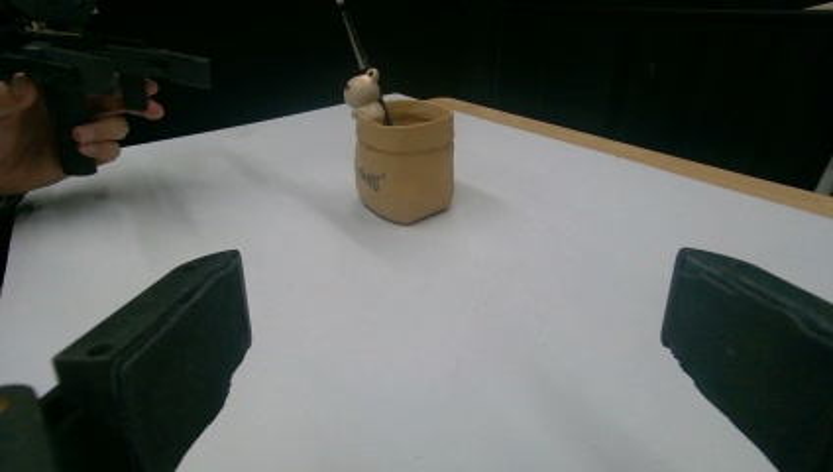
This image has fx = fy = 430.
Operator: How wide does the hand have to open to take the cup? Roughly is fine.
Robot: 8 centimetres
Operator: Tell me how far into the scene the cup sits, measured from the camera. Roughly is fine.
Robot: 30 centimetres
